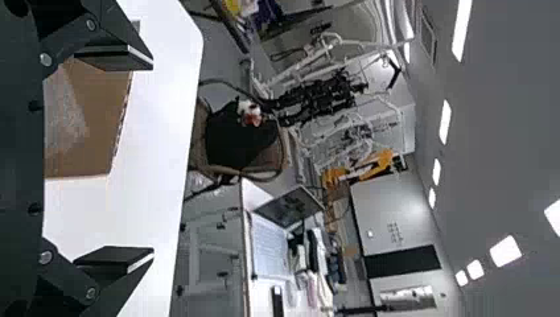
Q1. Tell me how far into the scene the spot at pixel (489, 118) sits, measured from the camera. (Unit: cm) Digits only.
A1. 361.7

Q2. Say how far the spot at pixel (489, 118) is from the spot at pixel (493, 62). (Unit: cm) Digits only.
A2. 77.3

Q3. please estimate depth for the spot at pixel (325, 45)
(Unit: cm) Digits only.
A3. 350.4

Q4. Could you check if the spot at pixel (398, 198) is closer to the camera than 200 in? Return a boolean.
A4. false

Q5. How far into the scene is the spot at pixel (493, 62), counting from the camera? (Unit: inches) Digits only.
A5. 124.4

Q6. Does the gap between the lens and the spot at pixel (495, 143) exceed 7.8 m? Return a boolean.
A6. false

